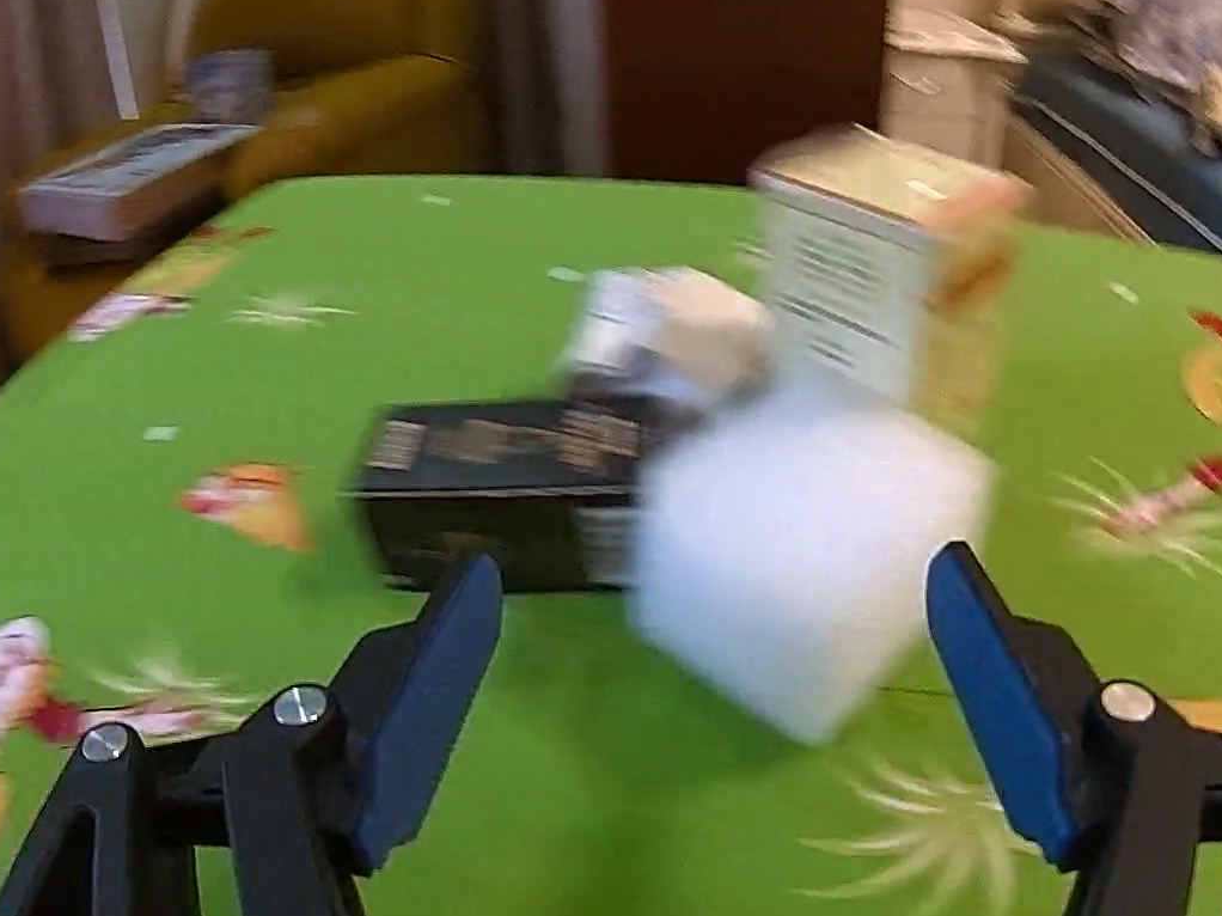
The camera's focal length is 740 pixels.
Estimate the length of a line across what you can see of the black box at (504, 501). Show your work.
True span ≈ 4.9 cm
Opposite edges: (504, 402), (504, 585)
Apparent span = 585 - 402 = 183 px
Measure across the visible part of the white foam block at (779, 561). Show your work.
True span ≈ 7.7 cm
Opposite edges: (711, 683), (869, 401)
Apparent span = sqrt((869 - 711)^2 + (683 - 401)^2) = 323 px
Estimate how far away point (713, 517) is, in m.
0.151
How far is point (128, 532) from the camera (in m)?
0.202
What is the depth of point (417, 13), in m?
1.265
